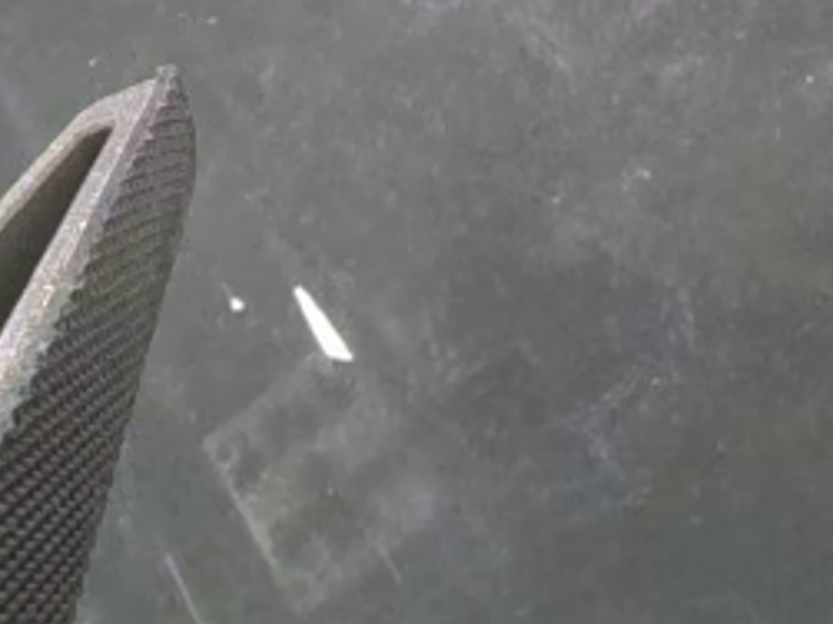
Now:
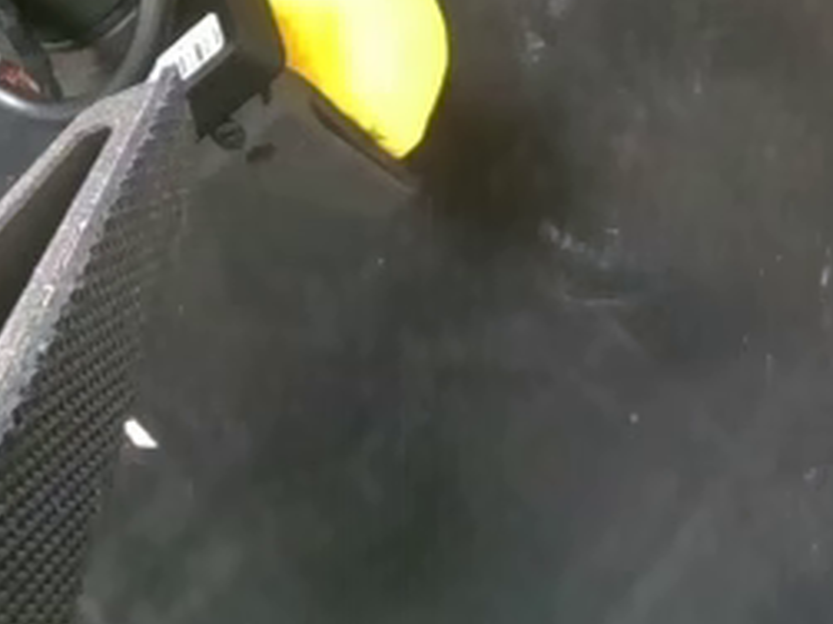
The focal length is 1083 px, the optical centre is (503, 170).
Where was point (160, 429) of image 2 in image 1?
[358, 339]
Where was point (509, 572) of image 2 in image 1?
[769, 589]
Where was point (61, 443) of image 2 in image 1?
on the gripper
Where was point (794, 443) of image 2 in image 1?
out of view
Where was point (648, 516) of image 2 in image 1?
out of view
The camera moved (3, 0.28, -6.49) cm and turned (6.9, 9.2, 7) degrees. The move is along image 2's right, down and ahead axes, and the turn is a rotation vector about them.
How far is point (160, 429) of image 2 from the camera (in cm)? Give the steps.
In image 1: (358, 339)
Lens distortion: small
Without the rotation = (358, 339) rotated by (-6.9, -9.2, -7) degrees = (201, 513)
Disparity in y = 513 - 429 = 84 px
Pixels from centre = 513 - 170 = 343 px
Depth = (focal length * move down - pixels from centre * move ahead) / disparity = (1083 * 0.28 - 343 * (-6.49)) / 84 = (303.24 - (-2226.07)) / 84 = 2529.31 / 84 = 30.1 cm
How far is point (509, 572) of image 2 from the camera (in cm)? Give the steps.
In image 1: (769, 589)
Lens distortion: small
Without the rotation = (769, 589) rotated by (-6.9, -9.2, -7) degrees = (657, 705)
Disparity in x = 657 - 509 = 148 px
Pixels from centre = 657 - 503 = 154 px
Depth = (focal length * move right - pixels from centre * move ahead) / disparity = (1083 * 3 - 154 * (-6.49)) / 148 = (3249 - (-999.46)) / 148 = 4248.46 / 148 = 28.7 cm
